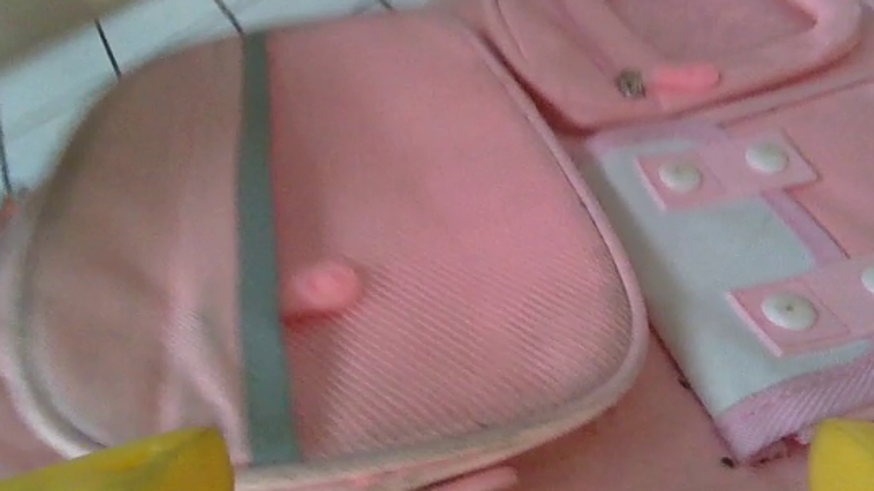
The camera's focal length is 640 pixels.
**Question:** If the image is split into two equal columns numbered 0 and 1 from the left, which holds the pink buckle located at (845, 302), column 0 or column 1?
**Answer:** column 1

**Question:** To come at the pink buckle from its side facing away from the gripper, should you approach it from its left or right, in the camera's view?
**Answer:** right

